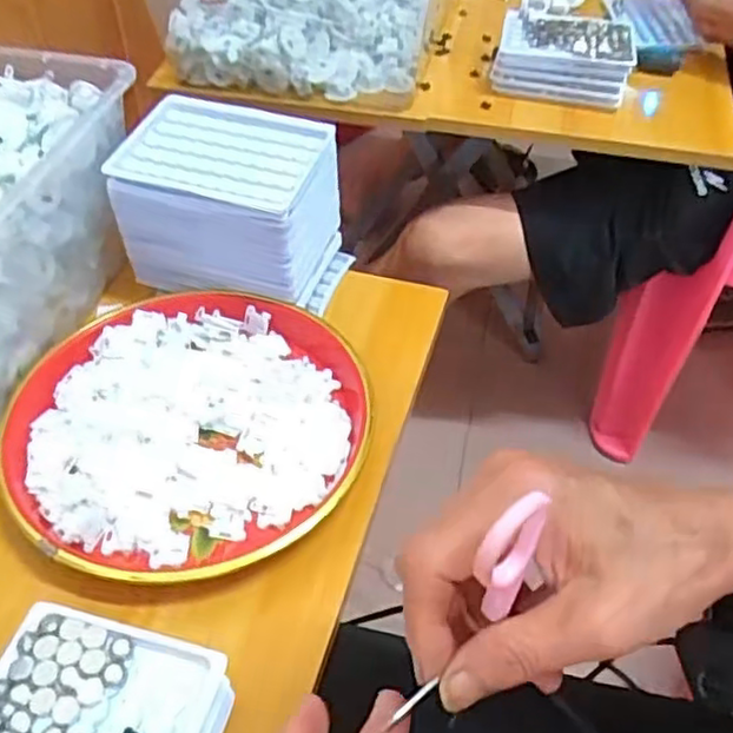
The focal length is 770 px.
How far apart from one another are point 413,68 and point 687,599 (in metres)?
0.680

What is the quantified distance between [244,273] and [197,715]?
29.1 cm

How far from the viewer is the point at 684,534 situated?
0.803ft

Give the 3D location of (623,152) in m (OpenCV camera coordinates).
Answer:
(0.247, -0.205, 0.743)

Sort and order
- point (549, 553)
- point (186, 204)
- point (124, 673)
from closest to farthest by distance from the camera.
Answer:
point (549, 553) → point (124, 673) → point (186, 204)

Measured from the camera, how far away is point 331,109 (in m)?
0.781

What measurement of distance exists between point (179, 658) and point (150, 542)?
0.097 m

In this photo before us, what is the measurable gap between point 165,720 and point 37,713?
0.054m

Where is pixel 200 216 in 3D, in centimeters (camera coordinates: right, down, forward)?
(-10.7, -9.7, 49.9)

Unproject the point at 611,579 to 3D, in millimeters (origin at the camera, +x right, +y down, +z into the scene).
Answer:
(74, 65, 236)

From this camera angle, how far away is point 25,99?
51.2cm

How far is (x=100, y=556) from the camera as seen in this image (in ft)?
1.414

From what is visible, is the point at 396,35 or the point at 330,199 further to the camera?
the point at 396,35

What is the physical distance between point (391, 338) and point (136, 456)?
31.6 centimetres

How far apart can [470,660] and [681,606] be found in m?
0.067

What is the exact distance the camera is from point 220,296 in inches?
21.60

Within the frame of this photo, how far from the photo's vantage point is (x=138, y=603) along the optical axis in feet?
1.363

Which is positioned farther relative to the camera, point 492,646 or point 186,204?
point 186,204

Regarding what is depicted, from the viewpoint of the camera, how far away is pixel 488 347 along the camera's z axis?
1.171 m

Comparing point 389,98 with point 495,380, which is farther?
point 495,380

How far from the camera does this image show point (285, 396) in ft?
1.660

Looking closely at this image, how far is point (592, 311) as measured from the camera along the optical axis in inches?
36.25

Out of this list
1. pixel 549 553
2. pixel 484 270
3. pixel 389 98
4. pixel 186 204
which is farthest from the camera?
pixel 484 270
